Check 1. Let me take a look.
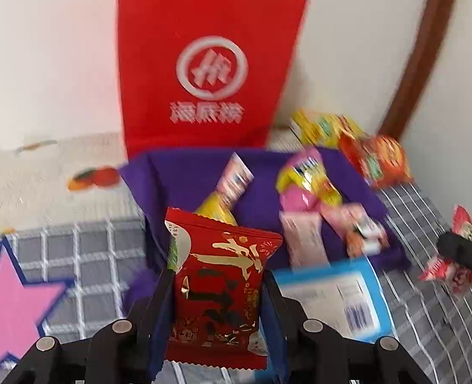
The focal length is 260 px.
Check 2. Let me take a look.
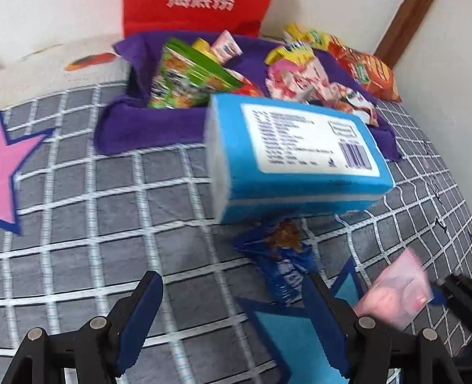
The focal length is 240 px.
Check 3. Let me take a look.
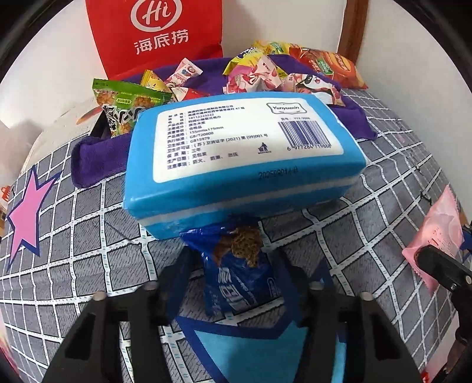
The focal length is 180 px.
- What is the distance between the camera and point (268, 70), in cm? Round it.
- 17 centimeters
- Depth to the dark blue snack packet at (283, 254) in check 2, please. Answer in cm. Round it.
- 16 centimeters
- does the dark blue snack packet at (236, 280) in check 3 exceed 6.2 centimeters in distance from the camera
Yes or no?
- yes
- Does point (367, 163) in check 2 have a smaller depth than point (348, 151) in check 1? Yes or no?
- yes
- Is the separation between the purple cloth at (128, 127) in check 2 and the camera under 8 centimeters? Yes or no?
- no
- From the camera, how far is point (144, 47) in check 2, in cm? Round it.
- 25 centimeters
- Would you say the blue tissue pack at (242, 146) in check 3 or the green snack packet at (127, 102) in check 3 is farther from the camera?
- the green snack packet
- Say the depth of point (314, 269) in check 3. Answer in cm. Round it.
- 12 centimeters
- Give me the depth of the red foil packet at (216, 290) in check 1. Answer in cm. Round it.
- 10 centimeters
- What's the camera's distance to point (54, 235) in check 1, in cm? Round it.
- 25 centimeters
